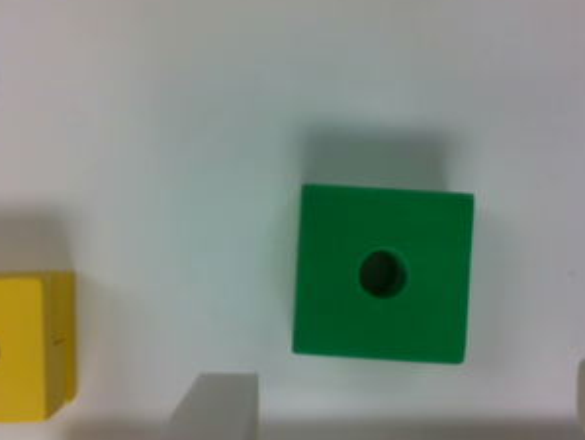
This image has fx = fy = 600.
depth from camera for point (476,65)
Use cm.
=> Looks like 23.8 cm.
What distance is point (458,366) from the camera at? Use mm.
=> 239 mm from the camera.
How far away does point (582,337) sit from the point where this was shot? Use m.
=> Somewhere near 0.239 m.
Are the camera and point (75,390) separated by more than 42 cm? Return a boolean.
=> false
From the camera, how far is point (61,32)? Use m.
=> 0.236 m.
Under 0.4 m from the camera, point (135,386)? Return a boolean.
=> true
